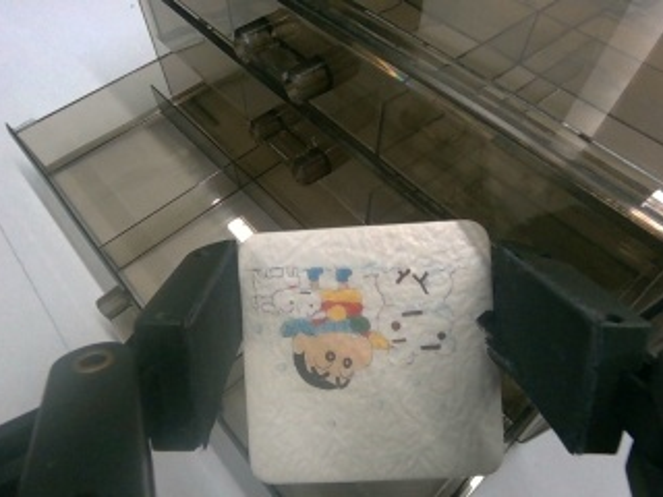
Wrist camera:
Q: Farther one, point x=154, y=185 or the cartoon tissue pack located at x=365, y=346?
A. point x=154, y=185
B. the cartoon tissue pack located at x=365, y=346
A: A
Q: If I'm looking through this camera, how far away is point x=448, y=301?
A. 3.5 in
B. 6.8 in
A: A
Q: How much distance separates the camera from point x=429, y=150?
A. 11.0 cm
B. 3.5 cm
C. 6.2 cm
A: A
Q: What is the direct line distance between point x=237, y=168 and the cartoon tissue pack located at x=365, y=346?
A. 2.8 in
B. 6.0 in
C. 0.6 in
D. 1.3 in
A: B
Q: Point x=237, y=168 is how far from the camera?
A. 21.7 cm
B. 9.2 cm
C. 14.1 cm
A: A
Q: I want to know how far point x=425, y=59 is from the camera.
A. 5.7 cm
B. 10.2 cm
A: B
